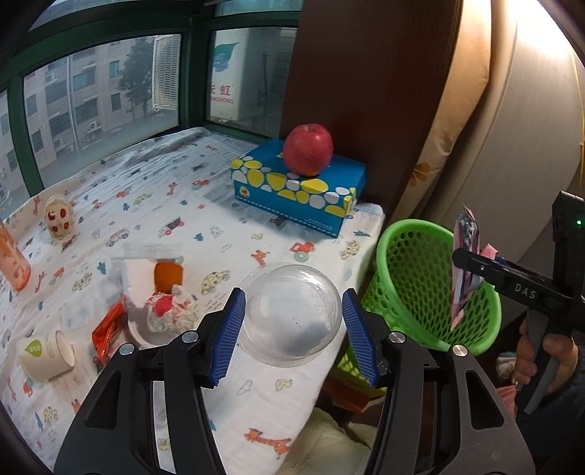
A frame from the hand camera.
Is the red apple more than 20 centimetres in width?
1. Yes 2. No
2
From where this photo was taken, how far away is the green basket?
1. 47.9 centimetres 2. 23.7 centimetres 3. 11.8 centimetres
1
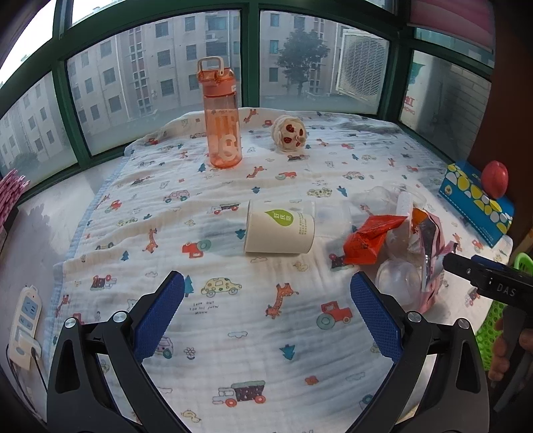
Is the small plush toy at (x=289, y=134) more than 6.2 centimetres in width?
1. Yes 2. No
1
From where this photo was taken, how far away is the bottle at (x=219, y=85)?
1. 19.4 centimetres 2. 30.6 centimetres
2
